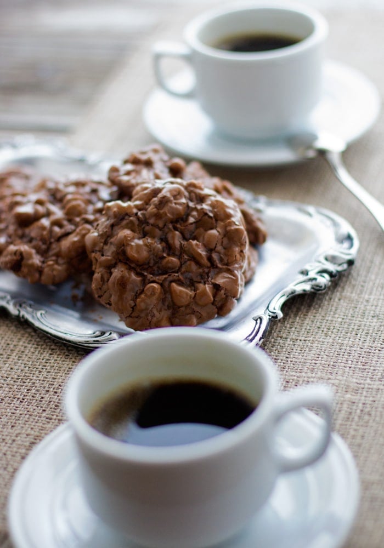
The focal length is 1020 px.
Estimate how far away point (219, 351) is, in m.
0.403
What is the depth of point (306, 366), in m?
0.492
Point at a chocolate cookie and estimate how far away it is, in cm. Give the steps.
Position in the image: (169, 254)
Edge pixels: (94, 267), (247, 243)
Span in the image = √((247 - 94)² + (267 - 243)²) = 155 px
Physical span ≈ 7.6 cm
Depth = focal length × physical span / span in the image = 1020 × 7.6 / 155 = 50.0 cm
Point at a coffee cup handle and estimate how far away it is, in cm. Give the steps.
Position in the image: (324, 429)
Edge pixels: (295, 469), (314, 384)
Span in the image = √((314 - 295)² + (469 - 384)²) = 87 px
Physical span ≈ 3.3 cm
Depth = focal length × physical span / span in the image = 1020 × 3.3 / 87 = 38.7 cm
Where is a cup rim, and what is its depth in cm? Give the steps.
Position in the image: (174, 450)
Edge pixels: (67, 414), (276, 393)
Span in the image = √((276 - 67)² + (414 - 393)²) = 210 px
Physical span ≈ 7.5 cm
Depth = focal length × physical span / span in the image = 1020 × 7.5 / 210 = 36.4 cm
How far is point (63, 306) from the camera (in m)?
0.529
